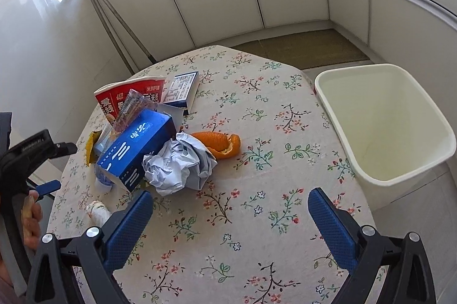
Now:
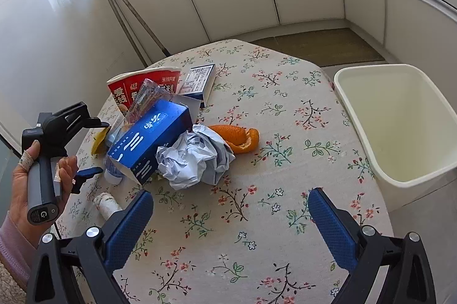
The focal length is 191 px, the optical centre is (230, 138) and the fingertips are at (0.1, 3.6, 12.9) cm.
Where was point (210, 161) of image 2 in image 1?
[193, 167]
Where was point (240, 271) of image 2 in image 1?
[227, 271]
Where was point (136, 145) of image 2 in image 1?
[124, 155]
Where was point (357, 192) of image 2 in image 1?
[337, 192]
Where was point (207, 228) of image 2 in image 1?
[194, 232]
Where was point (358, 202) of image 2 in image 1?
[339, 202]
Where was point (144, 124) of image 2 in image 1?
[130, 134]
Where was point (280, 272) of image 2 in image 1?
[265, 271]
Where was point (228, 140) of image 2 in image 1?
[210, 146]
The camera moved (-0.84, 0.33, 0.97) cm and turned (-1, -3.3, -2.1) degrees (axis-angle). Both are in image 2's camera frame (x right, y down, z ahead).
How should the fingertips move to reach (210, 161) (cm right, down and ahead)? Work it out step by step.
In image 1: (193, 167)
Lens distortion: small
Without the rotation = (193, 167) rotated by (1, 3.3, 2.1) degrees = (203, 162)
Disparity in x = 203 - 210 = -7 px, too small to triangulate
Depth ≈ 19.1 cm
Right of the camera = (x - centre x) * depth / focal length = (210 - 230) * 19.1 / 191 = -2.0 cm
Down from the camera = (y - centre y) * depth / focal length = (161 - 138) * 19.1 / 191 = 2.3 cm
Offset = (right, down, depth) - fingertips = (-2.0, 2.3, 19.1) - (0.1, 3.6, 12.9) = (-2.1, -1.3, 6.2) cm
Is that point where the fingertips would close? no
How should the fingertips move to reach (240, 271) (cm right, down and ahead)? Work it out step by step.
In image 1: (227, 271)
Lens distortion: too large to triangulate
Depth ≈ 15.3 cm
Right of the camera ≈ 1.0 cm
Down from the camera ≈ 12.9 cm
Offset = (right, down, depth) - fingertips = (1.0, 12.9, 15.3) - (0.1, 3.6, 12.9) = (0.9, 9.3, 2.4) cm
Is that point where the fingertips would close? no
